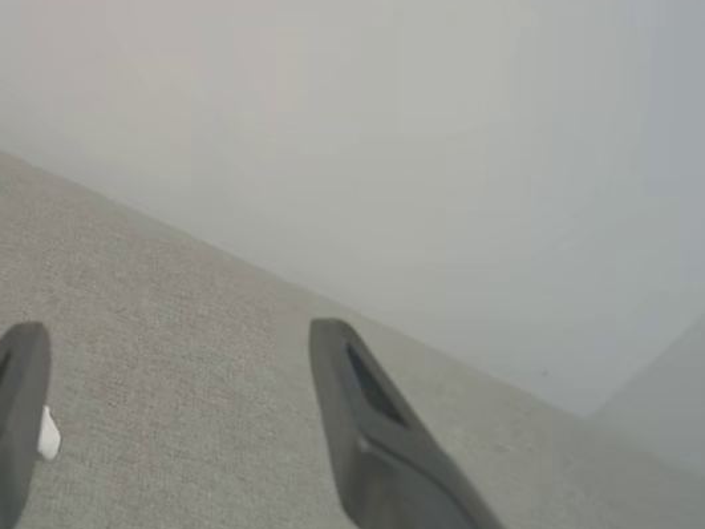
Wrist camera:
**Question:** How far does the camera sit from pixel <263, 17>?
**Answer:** I'd say 22.0 in.

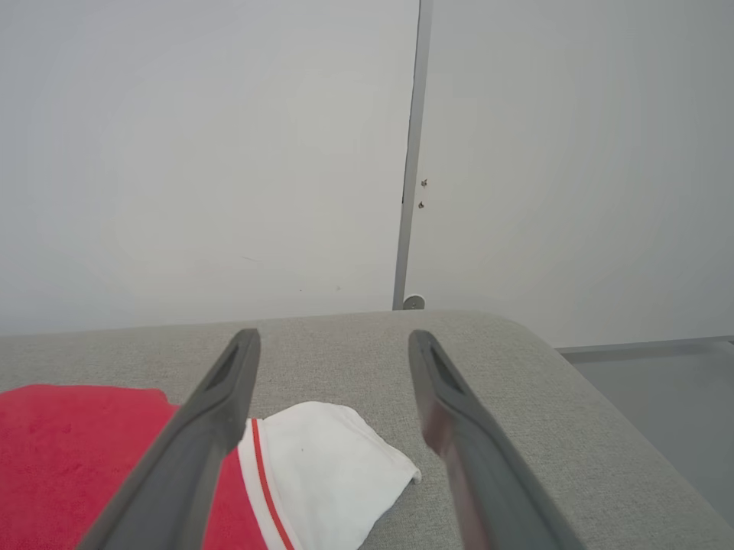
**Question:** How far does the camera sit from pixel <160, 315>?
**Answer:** I'd say 23.3 in.

